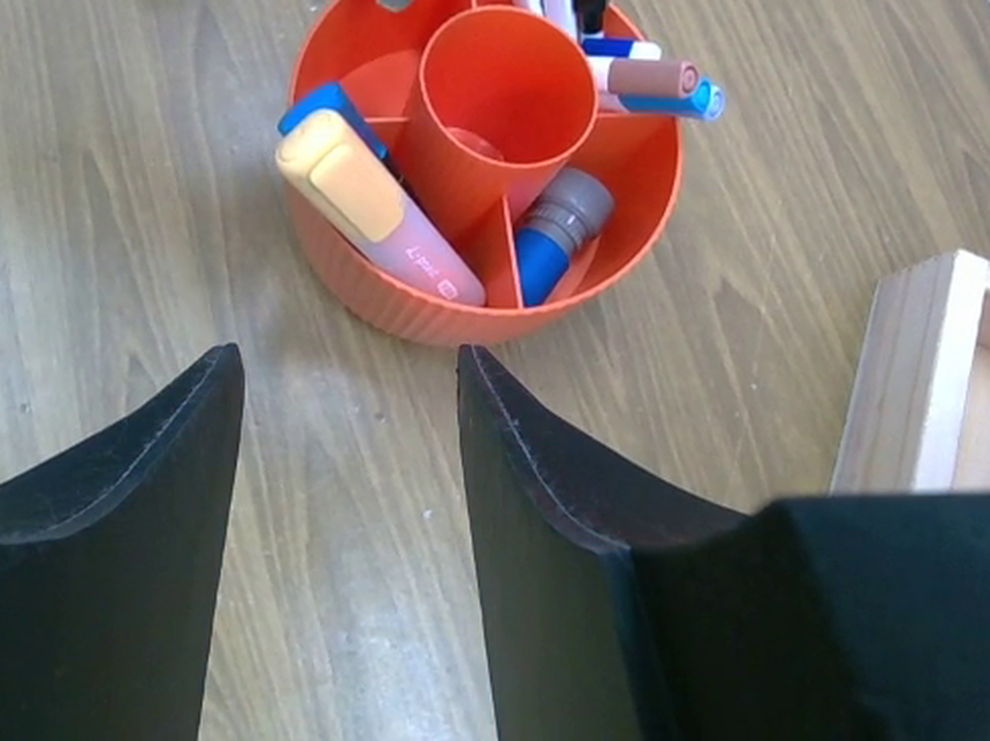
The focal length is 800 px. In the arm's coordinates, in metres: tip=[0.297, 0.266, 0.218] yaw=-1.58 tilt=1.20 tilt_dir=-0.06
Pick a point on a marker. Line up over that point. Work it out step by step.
Marker: pixel (322, 158)
Where the gripper would land: (296, 457)
Gap right in the picture ≈ -0.002 m
Gap up in the picture ≈ 0.068 m
Picture right, in the arm's axes = (cos(yaw), sin(yaw)) = (cos(-1.58), sin(-1.58)) = (-0.009, -1.000)
Picture up, in the arm's axes = (-sin(yaw), cos(yaw)) = (1.000, -0.009)
Move = gap right * picture right + gap up * picture up = -0.002 * (-0.009, -1.000) + 0.068 * (1.000, -0.009) = (0.068, 0.001) m
New position = tip + move = (0.297, 0.266) + (0.068, 0.001) = (0.365, 0.267) m
Distance to move = sqrt(0.068^2 + 0.001^2) = 0.068 m
Lined up before the move (within 0.02 m)? 0.068 >= 0.02, so no
